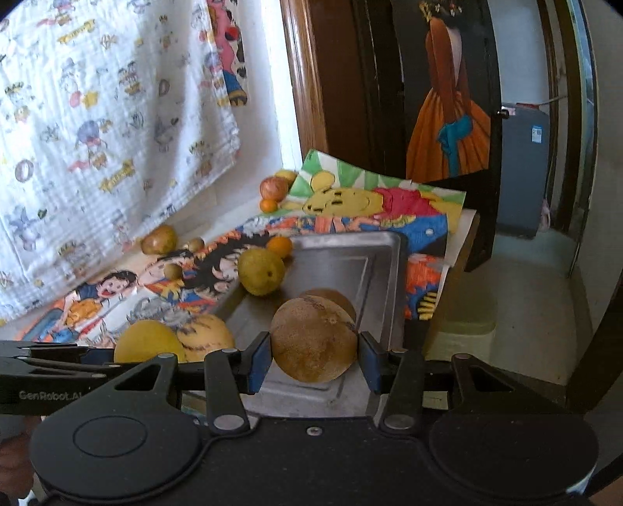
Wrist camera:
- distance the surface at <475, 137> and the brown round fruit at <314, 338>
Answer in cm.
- 125.1 centimeters.
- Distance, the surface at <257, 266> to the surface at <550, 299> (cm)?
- 145.6 centimeters.
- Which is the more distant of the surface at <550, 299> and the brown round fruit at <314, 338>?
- The surface at <550, 299>.
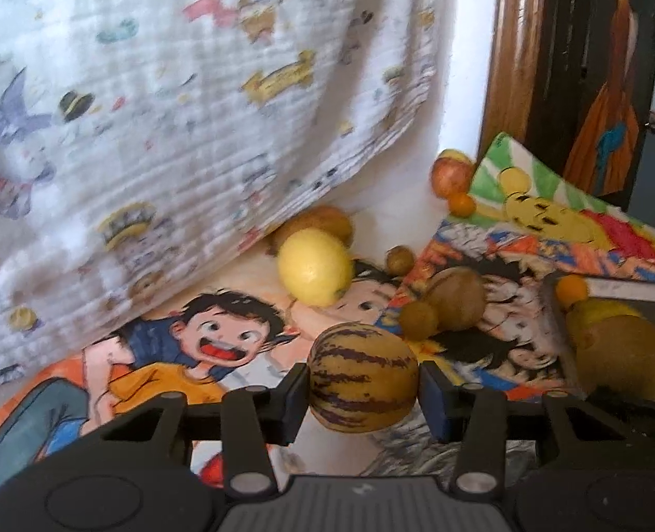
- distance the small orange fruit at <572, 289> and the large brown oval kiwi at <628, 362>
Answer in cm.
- 18.0 centimeters.
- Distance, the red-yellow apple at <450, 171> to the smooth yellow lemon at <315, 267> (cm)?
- 31.9 centimeters.
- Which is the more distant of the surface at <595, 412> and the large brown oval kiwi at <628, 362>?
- The large brown oval kiwi at <628, 362>.
